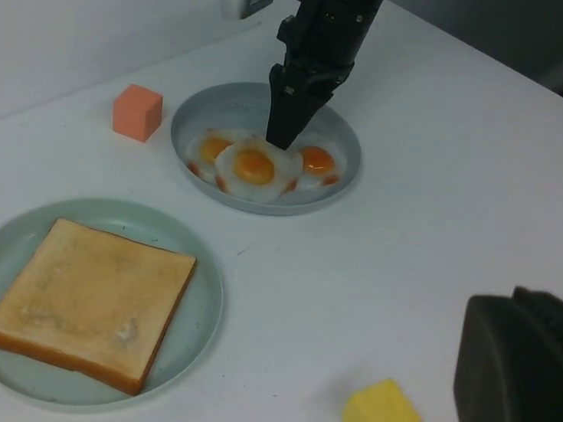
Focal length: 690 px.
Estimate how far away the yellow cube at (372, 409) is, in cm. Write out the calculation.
True span ≈ 4.8 cm
Edge pixels: (342, 409), (417, 409)
Apparent span = 417 - 342 = 75 px
Distance = focal length · true span / apparent span = 690 · 4.8 / 75 = 44.2 cm
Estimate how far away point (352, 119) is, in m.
0.748
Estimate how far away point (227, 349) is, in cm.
50.7
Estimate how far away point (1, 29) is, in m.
0.609
